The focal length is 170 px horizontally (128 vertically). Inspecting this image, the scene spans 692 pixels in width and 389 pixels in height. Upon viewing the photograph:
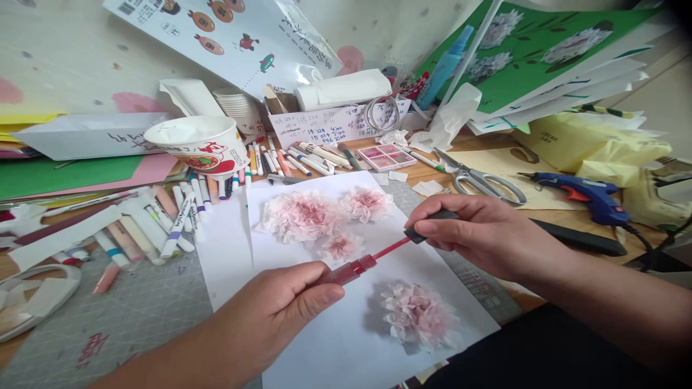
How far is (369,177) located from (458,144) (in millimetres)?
289

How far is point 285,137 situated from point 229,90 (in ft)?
0.58

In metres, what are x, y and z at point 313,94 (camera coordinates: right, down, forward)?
(-0.058, -0.236, 0.305)

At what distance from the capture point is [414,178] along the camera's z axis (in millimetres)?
319

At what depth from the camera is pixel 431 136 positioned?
1.375ft

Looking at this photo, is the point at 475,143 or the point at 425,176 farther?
the point at 475,143

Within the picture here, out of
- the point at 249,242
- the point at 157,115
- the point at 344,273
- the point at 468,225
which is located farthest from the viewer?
the point at 157,115

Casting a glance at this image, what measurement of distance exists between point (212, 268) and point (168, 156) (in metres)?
0.29

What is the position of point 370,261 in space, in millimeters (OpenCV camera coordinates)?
(20, 75, 137)

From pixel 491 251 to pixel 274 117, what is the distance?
1.311 feet

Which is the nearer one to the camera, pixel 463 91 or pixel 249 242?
pixel 249 242

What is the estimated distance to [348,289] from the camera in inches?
7.13

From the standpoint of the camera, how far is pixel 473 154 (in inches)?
14.87

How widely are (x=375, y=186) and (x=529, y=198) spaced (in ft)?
0.86

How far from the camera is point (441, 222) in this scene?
124 millimetres

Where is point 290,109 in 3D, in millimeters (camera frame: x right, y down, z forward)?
(-113, -229, 347)

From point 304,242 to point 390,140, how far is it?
0.35 m

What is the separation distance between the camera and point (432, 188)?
29.9 cm

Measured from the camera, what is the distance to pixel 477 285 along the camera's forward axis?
0.610ft

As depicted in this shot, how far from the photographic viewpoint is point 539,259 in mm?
105

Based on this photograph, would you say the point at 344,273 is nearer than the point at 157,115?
Yes

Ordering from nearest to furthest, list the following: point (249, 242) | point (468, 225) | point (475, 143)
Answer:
point (468, 225)
point (249, 242)
point (475, 143)

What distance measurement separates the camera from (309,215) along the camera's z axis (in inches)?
9.16
